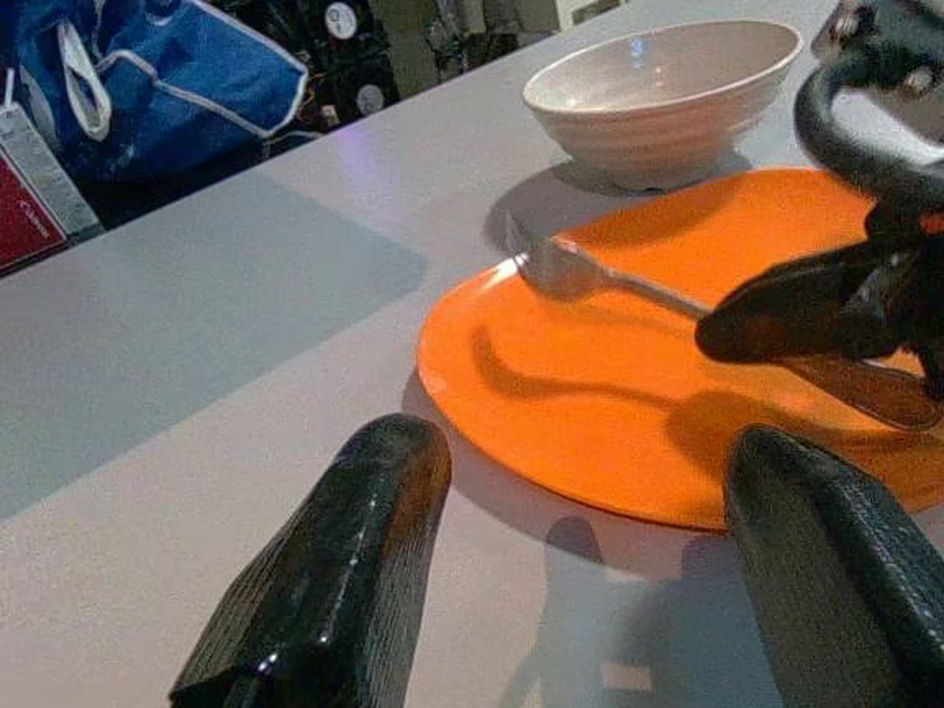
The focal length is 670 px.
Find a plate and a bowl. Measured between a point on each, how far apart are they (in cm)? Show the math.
Plate: at (592, 394), depth: about 25.4 cm
Bowl: at (658, 113), depth: about 32.3 cm
Gap across the image: about 14.1 cm
Depth gap = 32.3 - 25.4 = 6.9 cm
Total distance = sqrt(gap across the image^2 + depth gap^2) = sqrt(14.1^2 + 6.9^2) = 15.7 cm
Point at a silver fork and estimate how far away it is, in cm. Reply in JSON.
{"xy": [554, 266], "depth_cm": 32.1}
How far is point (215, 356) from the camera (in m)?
0.359
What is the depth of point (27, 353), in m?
0.427
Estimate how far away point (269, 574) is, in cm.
6.5
